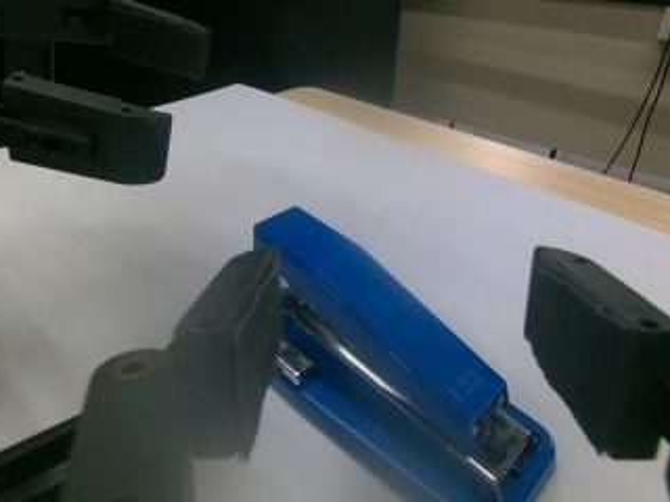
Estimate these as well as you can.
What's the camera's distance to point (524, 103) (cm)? 134.2
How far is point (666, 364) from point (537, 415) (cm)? 13.1
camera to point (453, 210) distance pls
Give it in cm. 29.6
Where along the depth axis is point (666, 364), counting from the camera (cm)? 5.6
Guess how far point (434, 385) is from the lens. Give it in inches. 5.5
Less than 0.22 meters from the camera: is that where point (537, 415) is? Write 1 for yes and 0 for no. 1
